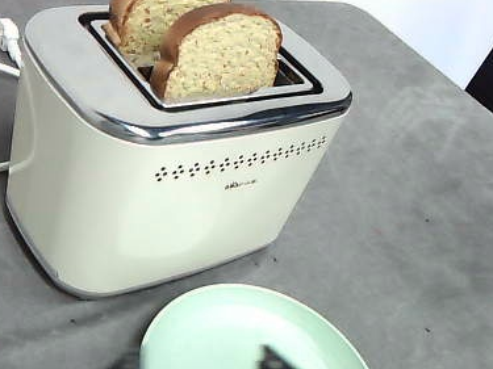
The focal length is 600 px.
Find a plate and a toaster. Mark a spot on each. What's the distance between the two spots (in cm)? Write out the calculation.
Plate: pixel (205, 339), depth ≈ 49.2 cm
Toaster: pixel (137, 191), depth ≈ 39.7 cm
Difference across the image ≈ 12.3 cm
Depth difference = 49.2 - 39.7 = 9.5 cm
Total distance = sqrt(difference across the image^2 + depth difference^2) = sqrt(12.3^2 + 9.5^2) = 15.5 cm
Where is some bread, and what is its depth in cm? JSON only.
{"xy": [220, 50], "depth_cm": 41.7}
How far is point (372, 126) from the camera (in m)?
0.865
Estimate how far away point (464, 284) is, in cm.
66.5
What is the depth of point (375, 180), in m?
0.764
